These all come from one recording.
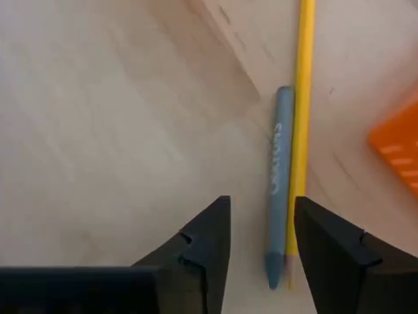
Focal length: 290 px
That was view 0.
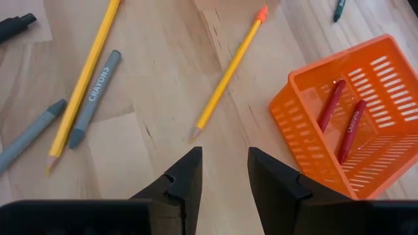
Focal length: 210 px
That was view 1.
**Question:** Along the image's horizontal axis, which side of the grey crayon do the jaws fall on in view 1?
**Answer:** right

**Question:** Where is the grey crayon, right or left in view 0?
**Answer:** right

